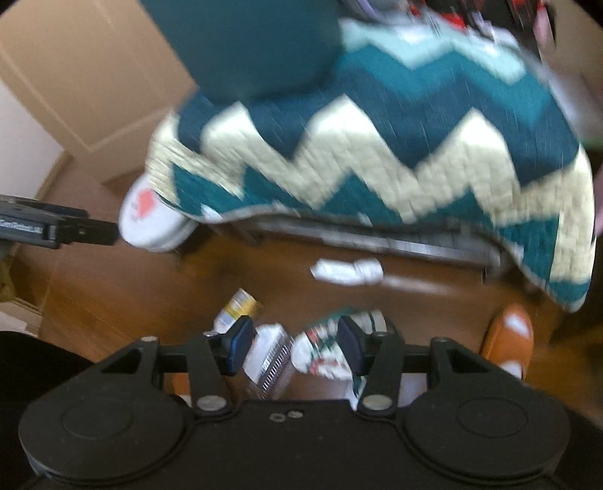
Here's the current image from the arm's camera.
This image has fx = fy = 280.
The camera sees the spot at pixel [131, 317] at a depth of 28.6 in.
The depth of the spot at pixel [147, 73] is 25.8 in.
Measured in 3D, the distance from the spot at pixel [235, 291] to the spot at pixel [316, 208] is 13.6 in.
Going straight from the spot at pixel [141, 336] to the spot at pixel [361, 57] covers 32.7 in.
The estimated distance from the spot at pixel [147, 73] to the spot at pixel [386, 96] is 31.2 in.
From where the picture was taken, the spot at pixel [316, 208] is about 16.6 in away.
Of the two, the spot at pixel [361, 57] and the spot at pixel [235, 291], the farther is the spot at pixel [235, 291].
